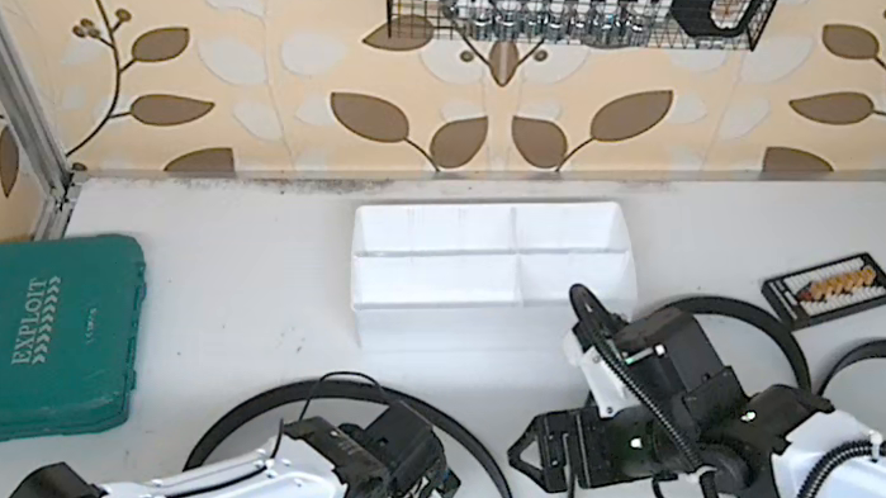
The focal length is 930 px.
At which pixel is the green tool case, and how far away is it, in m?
(50, 332), 1.009 m
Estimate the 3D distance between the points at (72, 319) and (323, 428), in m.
0.460
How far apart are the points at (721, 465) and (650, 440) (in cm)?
10.4
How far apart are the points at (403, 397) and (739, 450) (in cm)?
43.6
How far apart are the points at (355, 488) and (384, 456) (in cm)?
8.5
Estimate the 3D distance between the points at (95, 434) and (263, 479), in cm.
47.5
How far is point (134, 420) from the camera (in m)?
1.004
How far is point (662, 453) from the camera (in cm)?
72.2
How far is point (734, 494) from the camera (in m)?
0.637
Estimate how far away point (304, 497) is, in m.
0.602
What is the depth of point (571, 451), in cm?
77.7
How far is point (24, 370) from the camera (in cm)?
99.0
